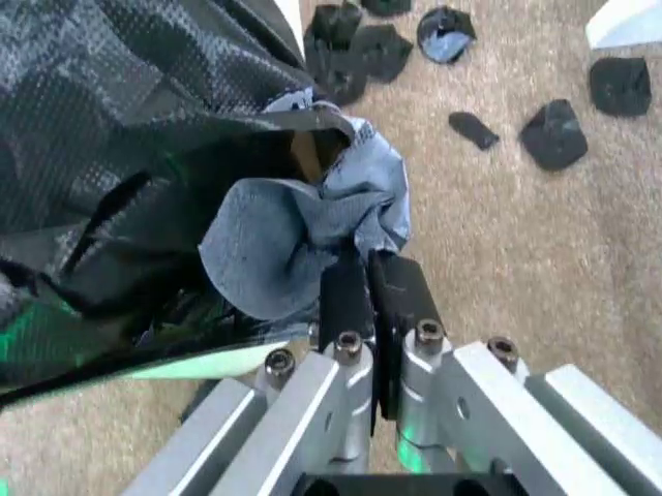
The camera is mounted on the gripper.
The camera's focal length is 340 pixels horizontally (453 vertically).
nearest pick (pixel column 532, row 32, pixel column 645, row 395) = pixel column 645, row 395
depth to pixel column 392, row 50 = 42.3 centimeters
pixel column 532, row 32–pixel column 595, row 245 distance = 20.8 centimeters
